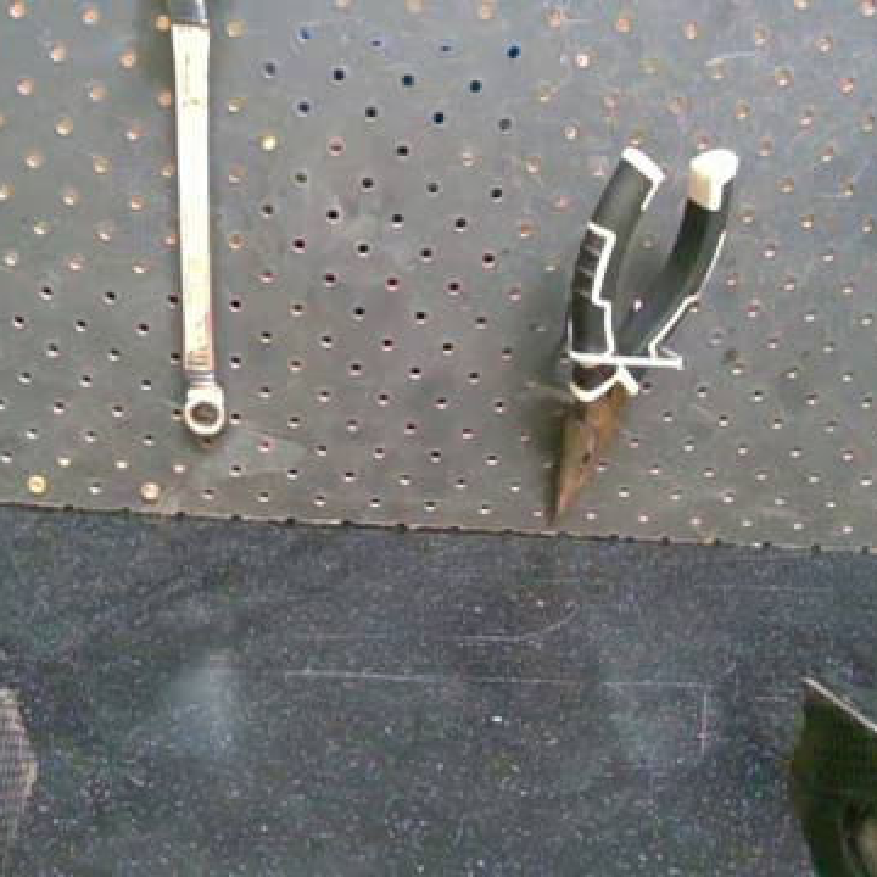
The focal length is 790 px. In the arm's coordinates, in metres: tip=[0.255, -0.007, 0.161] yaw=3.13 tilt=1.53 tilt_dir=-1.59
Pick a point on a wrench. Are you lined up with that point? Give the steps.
Wrench: at (193, 220)
Where the gripper would land if it went straight down: below the image
Gap right in the image ≈ -0.093 m
Gap up in the image ≈ 0.245 m
Image right, in the arm's axes = (cos(yaw), sin(yaw)) = (cos(3.13), sin(3.13)) = (-1.000, 0.012)
Image up, in the arm's axes = (-sin(yaw), cos(yaw)) = (-0.012, -1.000)
Move = gap right * image right + gap up * image up = -0.093 * (-1.000, 0.012) + 0.245 * (-0.012, -1.000) = (0.090, -0.246) m
Goal = tip + move = (0.255, -0.007) + (0.090, -0.246) = (0.345, -0.253) m
Distance to move = sqrt(0.090^2 + (-0.246)^2) = 0.262 m
Lined up (within 0.02 m)? 0.262 >= 0.02, so no
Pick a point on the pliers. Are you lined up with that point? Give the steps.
Pliers: at (637, 308)
Where the gripper would land if it went straight down: below the image
Gap right in the image ≈ 0.088 m
Gap up in the image ≈ 0.244 m
Image right, in the arm's axes = (cos(yaw), sin(yaw)) = (cos(3.13), sin(3.13)) = (-1.000, 0.012)
Image up, in the arm's axes = (-sin(yaw), cos(yaw)) = (-0.012, -1.000)
Move = gap right * image right + gap up * image up = 0.088 * (-1.000, 0.012) + 0.244 * (-0.012, -1.000) = (-0.091, -0.243) m
Goal = tip + move = (0.255, -0.007) + (-0.091, -0.243) = (0.164, -0.250) m
Distance to move = sqrt((-0.091)^2 + (-0.243)^2) = 0.259 m
Lined up (within 0.02 m)? 0.259 >= 0.02, so no
